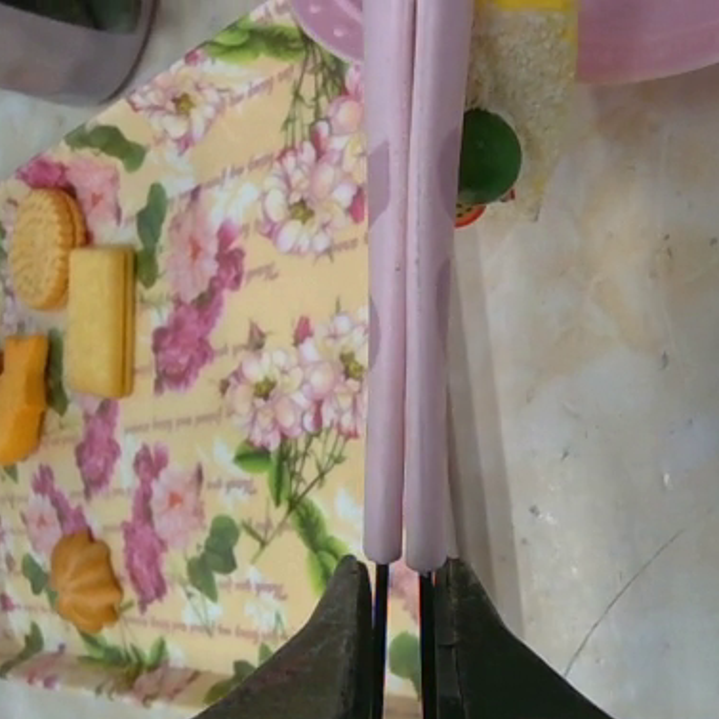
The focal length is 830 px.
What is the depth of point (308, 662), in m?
0.094
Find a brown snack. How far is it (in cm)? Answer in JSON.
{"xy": [84, 578], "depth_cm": 33.0}
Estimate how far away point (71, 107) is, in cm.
33.3
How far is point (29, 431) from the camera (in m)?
0.350
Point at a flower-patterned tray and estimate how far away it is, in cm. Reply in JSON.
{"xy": [201, 468], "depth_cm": 28.9}
